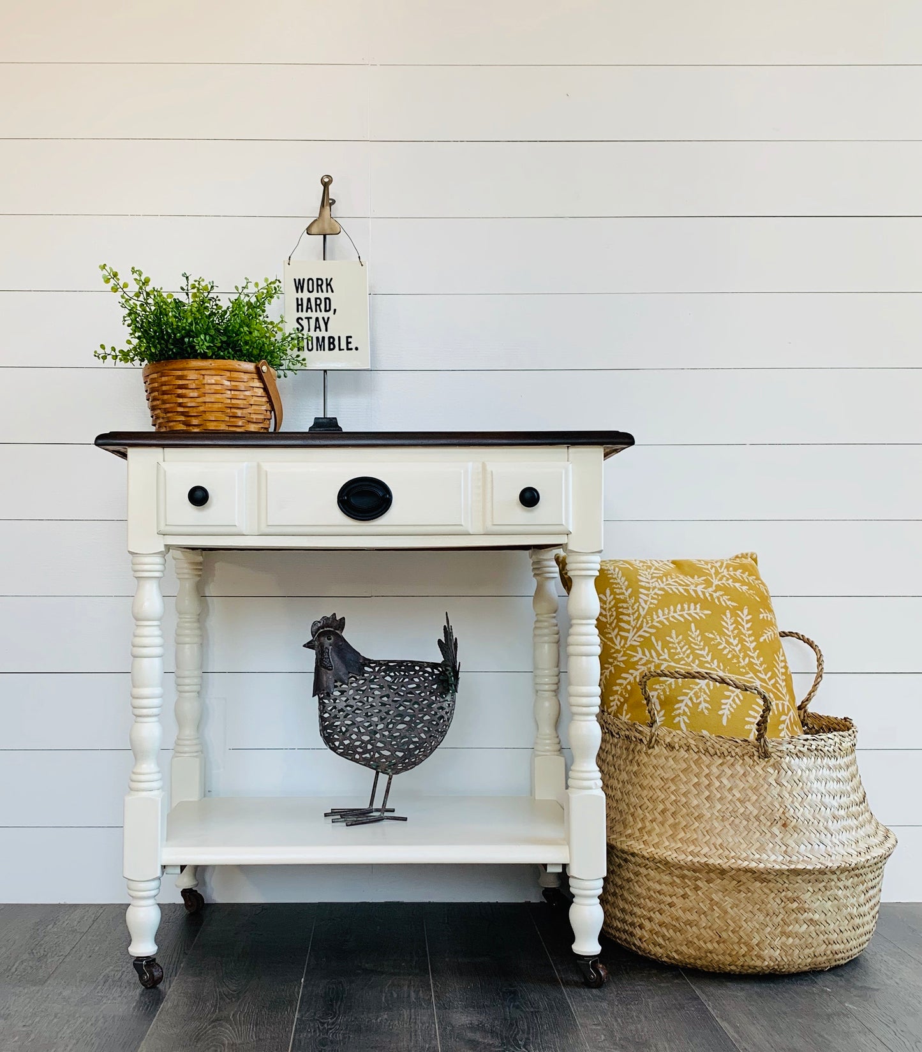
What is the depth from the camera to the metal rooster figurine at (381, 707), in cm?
139.2
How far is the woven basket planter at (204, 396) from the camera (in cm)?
136.5
